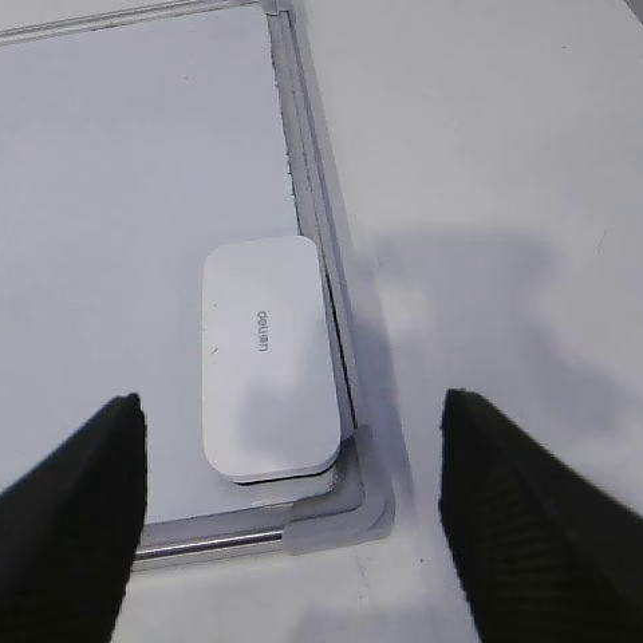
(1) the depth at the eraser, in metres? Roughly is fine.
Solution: Approximately 0.29 metres.
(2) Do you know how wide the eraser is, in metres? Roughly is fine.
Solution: Approximately 0.06 metres.
